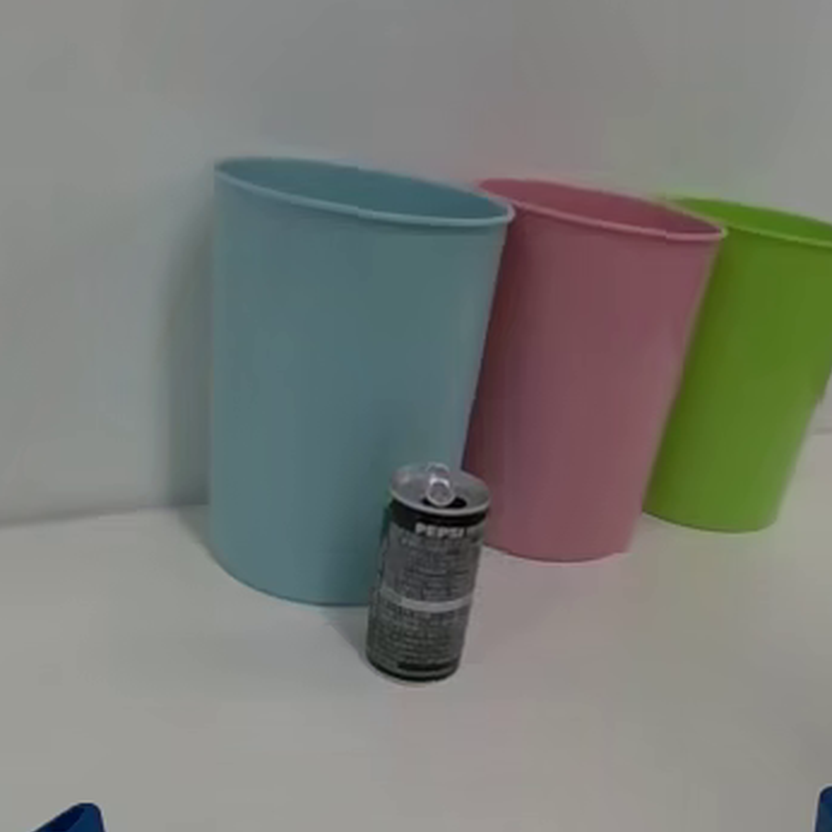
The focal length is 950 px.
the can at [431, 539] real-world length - 11.1 cm.
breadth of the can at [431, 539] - 4.8 cm.
